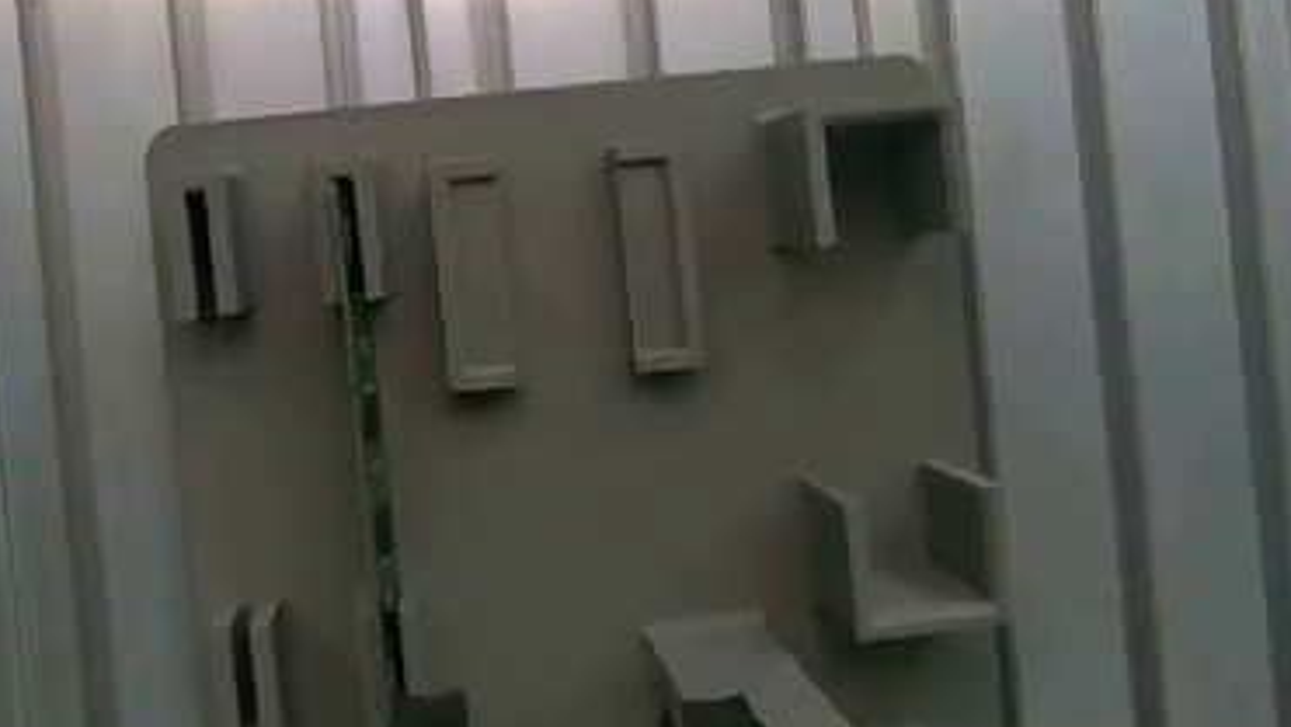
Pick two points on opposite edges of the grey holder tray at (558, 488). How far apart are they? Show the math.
True size ~ 20.5 cm
Opposite edges: (191, 544), (973, 466)
Apparent size = sqrt((973 - 191)**2 + (544 - 466)**2) = 786 px
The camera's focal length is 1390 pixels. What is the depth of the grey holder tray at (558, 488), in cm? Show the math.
Depth = focal length * true size / apparent size = 1390 * 20.5 / 786 = 36.3 cm
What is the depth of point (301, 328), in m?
0.357
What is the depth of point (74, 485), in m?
0.362
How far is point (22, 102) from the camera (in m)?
0.364
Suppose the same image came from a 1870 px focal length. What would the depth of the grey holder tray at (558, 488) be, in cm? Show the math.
Depth = focal length * true size / apparent size = 1870 * 20.5 / 786 = 48.8 cm
